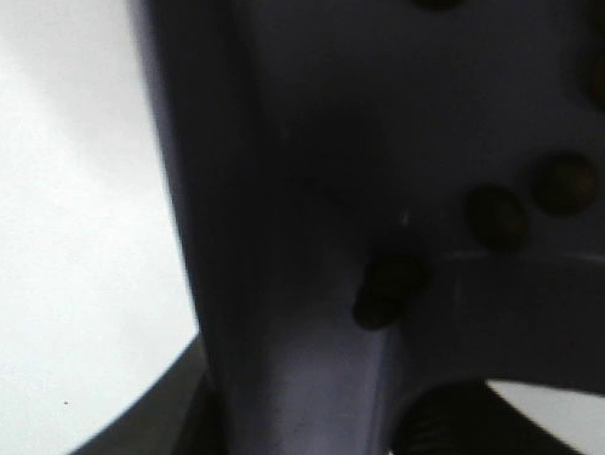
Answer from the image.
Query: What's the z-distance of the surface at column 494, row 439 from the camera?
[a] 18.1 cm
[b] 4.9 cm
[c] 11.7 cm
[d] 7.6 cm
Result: d
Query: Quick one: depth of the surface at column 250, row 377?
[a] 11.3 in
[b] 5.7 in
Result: b
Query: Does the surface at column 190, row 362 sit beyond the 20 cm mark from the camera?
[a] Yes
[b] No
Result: b
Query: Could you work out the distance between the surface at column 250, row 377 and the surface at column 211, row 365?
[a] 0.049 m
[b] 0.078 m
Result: a
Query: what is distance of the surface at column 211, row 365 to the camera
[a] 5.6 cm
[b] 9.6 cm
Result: b
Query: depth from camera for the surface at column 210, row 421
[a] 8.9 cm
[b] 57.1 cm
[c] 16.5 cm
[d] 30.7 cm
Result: a
